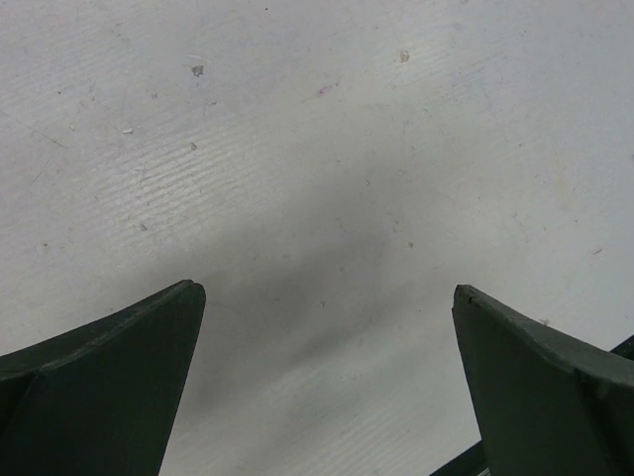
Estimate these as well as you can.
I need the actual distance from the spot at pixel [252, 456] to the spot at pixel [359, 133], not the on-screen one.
~0.156 m.
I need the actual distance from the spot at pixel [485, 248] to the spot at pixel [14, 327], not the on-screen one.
~0.212 m.
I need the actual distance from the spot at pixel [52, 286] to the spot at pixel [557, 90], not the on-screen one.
~0.255 m.
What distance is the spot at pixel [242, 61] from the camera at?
~0.187 m.
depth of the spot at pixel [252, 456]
~0.196 m.
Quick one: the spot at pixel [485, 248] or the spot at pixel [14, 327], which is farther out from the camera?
The spot at pixel [485, 248].
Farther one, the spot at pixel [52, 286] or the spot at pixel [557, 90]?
The spot at pixel [557, 90].
